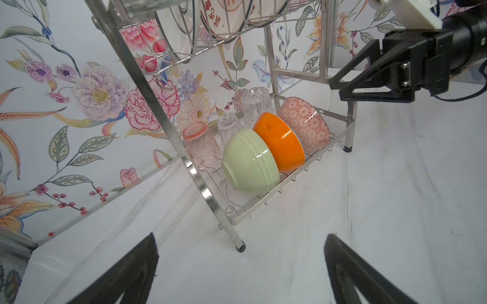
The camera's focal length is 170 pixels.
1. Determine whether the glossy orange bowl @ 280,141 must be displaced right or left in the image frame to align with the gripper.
left
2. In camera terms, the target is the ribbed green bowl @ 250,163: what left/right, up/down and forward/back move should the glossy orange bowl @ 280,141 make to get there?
50 mm left / 30 mm down / 19 mm back
